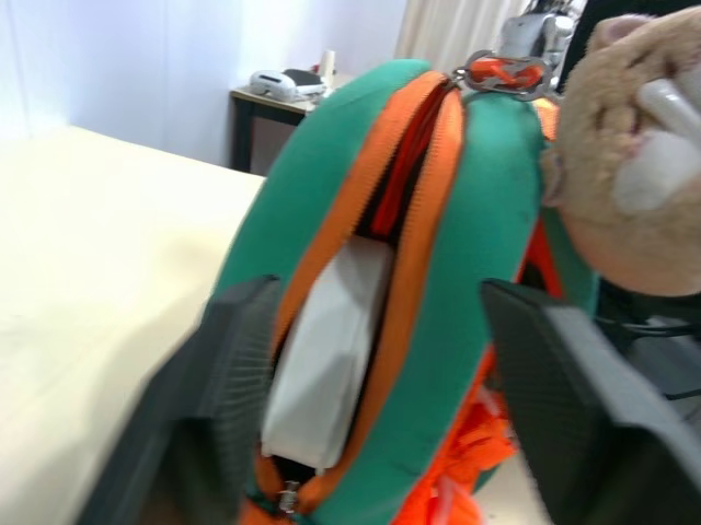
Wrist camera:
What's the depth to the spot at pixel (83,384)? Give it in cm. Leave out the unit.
28.0
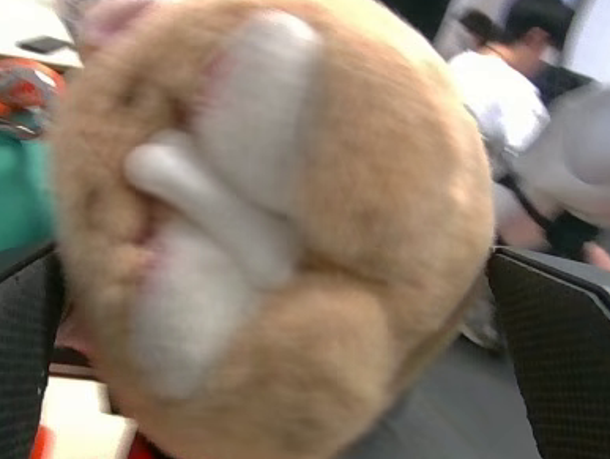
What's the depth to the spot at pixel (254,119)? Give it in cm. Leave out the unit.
8.5
